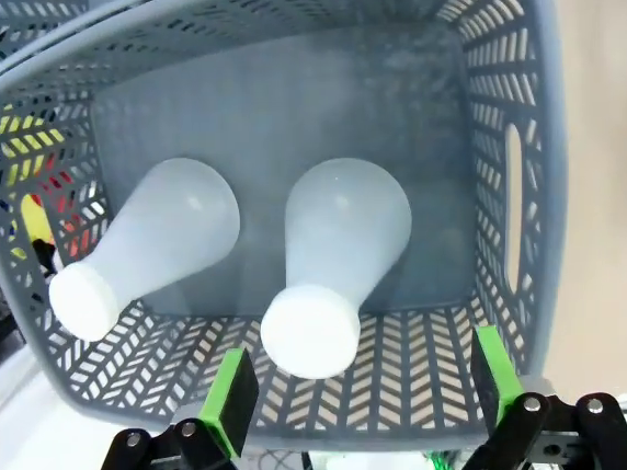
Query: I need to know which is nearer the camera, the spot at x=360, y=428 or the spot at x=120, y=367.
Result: The spot at x=360, y=428.
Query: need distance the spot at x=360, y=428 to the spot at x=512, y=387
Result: Approximately 12.6 cm.
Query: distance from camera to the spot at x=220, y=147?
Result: Approximately 27.0 cm.
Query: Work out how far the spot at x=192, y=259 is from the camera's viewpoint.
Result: Approximately 24.5 cm.
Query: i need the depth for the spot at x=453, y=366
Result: Approximately 22.8 cm.
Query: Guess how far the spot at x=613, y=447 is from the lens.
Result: Approximately 6.4 cm.
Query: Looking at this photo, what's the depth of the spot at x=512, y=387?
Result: Approximately 9.6 cm.
